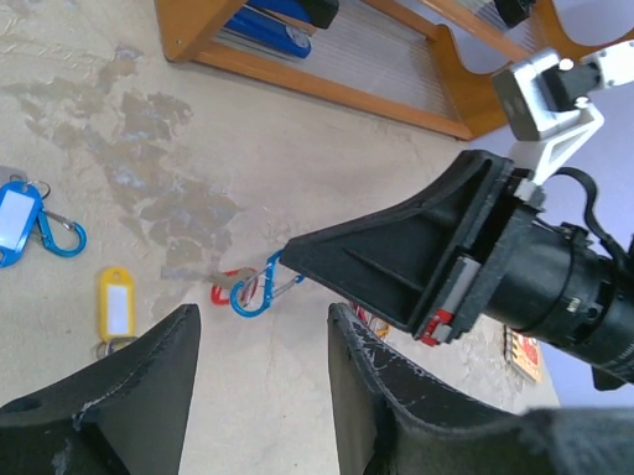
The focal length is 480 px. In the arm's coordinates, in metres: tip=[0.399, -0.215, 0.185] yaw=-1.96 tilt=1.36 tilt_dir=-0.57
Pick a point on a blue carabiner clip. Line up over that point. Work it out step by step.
Blue carabiner clip: at (45, 230)
Going straight down, the gripper lands at: (73, 384)
Offset right in the image ≈ -0.034 m
Offset up in the image ≈ 0.080 m
Image right, in the arm's axes = (cos(yaw), sin(yaw)) = (cos(-1.96), sin(-1.96)) = (-0.379, -0.925)
Image up, in the arm's axes = (-sin(yaw), cos(yaw)) = (0.925, -0.379)
Move = offset right * image right + offset up * image up = -0.034 * (-0.379, -0.925) + 0.080 * (0.925, -0.379) = (0.087, 0.001) m
Goal = tip + move = (0.399, -0.215) + (0.087, 0.001) = (0.486, -0.214) m
Distance to move = sqrt(0.087^2 + 0.001^2) = 0.087 m
Lined up before the move (within 0.02 m)? 0.087 >= 0.02, so no
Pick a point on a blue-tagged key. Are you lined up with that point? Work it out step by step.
Blue-tagged key: at (17, 204)
Going straight down, the gripper lands at: (73, 384)
Offset right in the image ≈ -0.052 m
Offset up in the image ≈ 0.088 m
Image right, in the arm's axes = (cos(yaw), sin(yaw)) = (cos(-1.96), sin(-1.96)) = (-0.379, -0.925)
Image up, in the arm's axes = (-sin(yaw), cos(yaw)) = (0.925, -0.379)
Move = offset right * image right + offset up * image up = -0.052 * (-0.379, -0.925) + 0.088 * (0.925, -0.379) = (0.101, 0.015) m
Goal = tip + move = (0.399, -0.215) + (0.101, 0.015) = (0.500, -0.200) m
Distance to move = sqrt(0.101^2 + 0.015^2) = 0.102 m
Lined up (within 0.02 m)? 0.102 >= 0.02, so no
